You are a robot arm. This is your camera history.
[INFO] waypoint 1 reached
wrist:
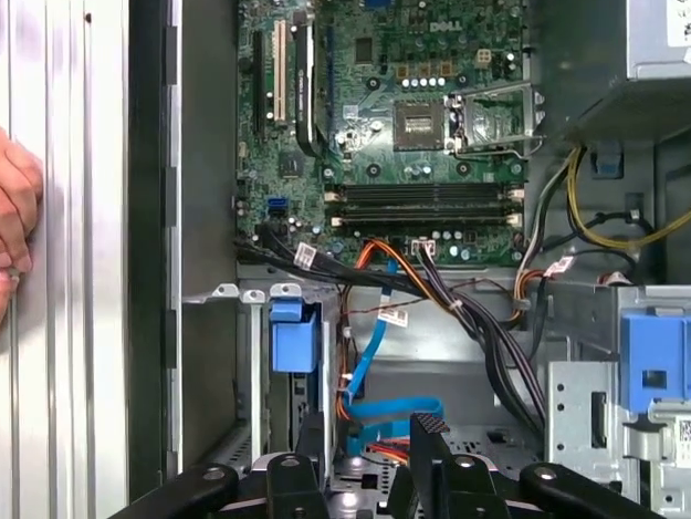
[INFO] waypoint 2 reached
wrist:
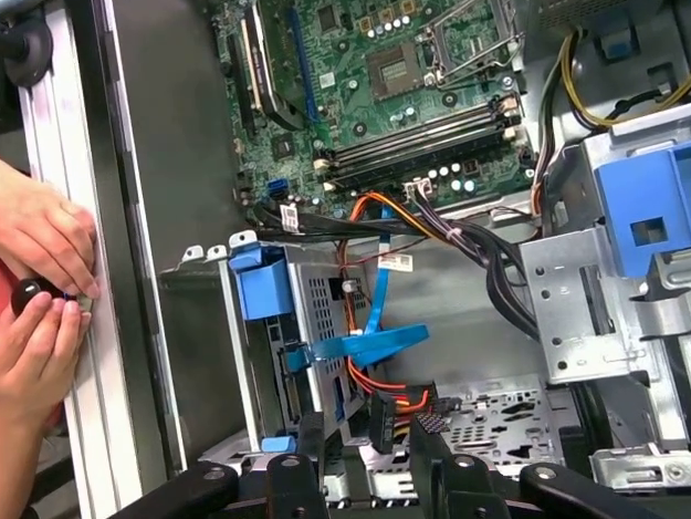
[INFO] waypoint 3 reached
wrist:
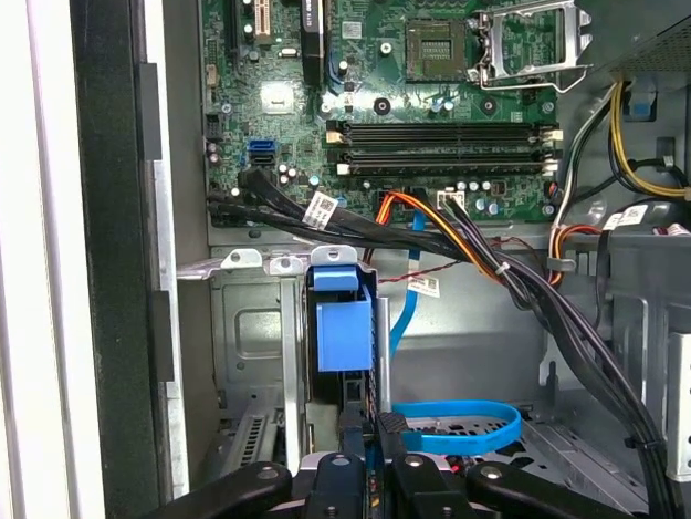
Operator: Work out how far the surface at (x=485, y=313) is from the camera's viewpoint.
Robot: About 33.7 centimetres.
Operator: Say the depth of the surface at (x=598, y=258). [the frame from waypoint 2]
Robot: 18.0 centimetres or so.
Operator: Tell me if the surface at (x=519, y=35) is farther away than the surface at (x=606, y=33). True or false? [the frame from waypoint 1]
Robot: True.
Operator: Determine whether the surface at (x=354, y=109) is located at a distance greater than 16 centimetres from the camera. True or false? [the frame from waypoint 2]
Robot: True.
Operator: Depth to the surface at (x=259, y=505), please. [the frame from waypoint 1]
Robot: 10.0 centimetres.
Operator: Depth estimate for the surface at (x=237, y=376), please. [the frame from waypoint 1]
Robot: Its depth is about 39.5 centimetres.
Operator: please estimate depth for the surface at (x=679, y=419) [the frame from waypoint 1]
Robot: 21.4 centimetres, roughly.
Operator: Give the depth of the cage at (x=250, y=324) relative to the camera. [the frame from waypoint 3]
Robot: It's about 31.8 centimetres away.
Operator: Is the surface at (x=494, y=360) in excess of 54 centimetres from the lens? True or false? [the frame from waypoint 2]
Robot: False.
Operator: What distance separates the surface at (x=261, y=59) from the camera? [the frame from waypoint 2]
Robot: Roughly 32.3 centimetres.
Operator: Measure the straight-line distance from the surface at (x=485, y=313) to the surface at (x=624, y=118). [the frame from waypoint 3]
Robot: Estimated: 17.9 centimetres.
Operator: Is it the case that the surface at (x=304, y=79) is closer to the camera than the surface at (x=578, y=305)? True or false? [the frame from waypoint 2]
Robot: False.
